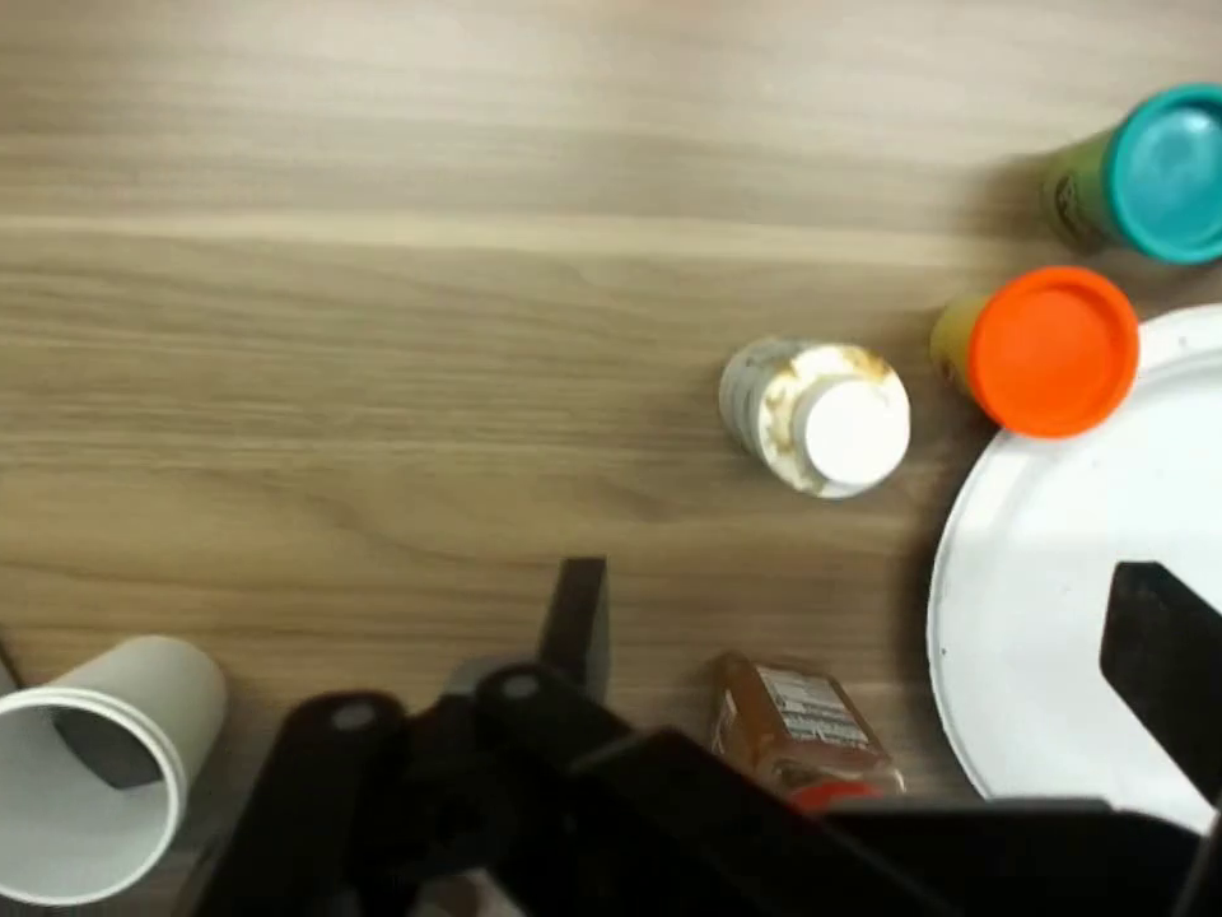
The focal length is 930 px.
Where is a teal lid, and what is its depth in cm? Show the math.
Location: (1192, 154)
Edges: (1190, 84), (1190, 263)
Size in the image = 263 − 84 = 179 px
True size ≈ 5.0 cm
Depth = focal length × true size ÷ size in the image = 930 × 5.0 ÷ 179 = 26.0 cm
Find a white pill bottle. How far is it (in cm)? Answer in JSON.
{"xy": [812, 392], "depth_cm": 23.2}
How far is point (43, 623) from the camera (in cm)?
30.7
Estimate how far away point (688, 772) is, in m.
0.092
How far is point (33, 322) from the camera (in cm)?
29.4
